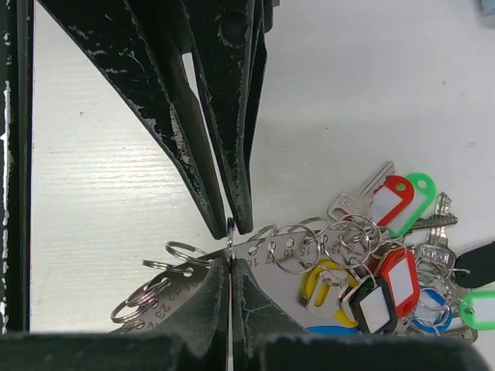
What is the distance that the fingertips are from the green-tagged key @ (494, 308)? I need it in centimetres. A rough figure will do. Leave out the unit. 18
